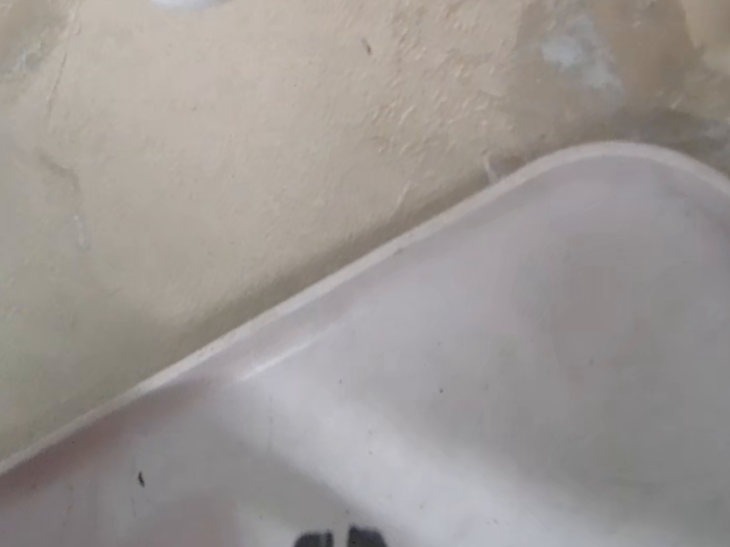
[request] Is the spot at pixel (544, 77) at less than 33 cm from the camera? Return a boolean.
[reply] true
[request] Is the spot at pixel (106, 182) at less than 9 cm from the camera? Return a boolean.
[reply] false
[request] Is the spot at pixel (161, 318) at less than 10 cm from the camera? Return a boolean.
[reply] false
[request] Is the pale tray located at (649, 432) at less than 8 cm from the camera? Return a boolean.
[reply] false
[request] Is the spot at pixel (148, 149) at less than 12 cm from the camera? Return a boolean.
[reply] false
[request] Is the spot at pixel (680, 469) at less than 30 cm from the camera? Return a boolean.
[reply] true
